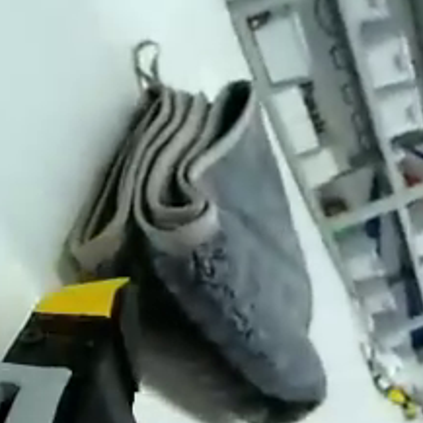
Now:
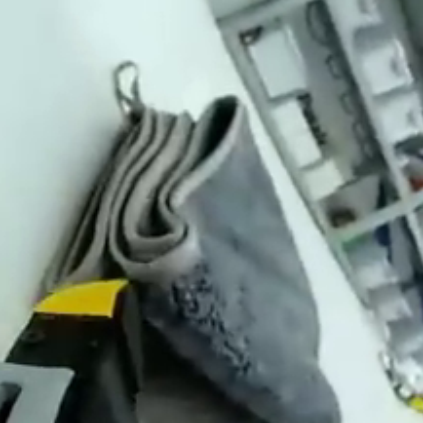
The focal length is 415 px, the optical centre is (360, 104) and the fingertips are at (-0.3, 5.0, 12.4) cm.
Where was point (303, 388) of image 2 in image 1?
[295, 358]
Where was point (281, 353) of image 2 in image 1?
[278, 324]
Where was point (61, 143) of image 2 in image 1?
[81, 119]
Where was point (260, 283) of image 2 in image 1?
[264, 258]
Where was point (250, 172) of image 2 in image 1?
[259, 153]
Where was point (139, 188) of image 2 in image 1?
[160, 161]
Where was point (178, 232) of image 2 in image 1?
[198, 204]
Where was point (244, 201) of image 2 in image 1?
[253, 181]
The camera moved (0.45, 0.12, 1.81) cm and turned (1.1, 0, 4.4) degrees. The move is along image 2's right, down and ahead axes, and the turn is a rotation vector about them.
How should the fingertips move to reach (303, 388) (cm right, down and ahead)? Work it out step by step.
Same point in image 1: (295, 358)
Lens distortion: too large to triangulate
Depth by eye ≈ 16.4 cm
Right of the camera ≈ -2.8 cm
Down from the camera ≈ 13.7 cm
Offset = (right, down, depth) − fingertips = (-2.8, 13.7, 16.4) − (-0.3, 5.0, 12.4) = (-2.5, 8.7, 4.0) cm
Between the fingers? no
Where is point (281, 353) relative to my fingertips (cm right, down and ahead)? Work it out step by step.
Same point in image 1: (278, 324)
Lens distortion: too large to triangulate
Depth by eye ≈ 16.4 cm
Right of the camera ≈ -3.6 cm
Down from the camera ≈ 11.5 cm
Offset = (right, down, depth) − fingertips = (-3.6, 11.5, 16.4) − (-0.3, 5.0, 12.4) = (-3.3, 6.5, 4.0) cm
Between the fingers? no
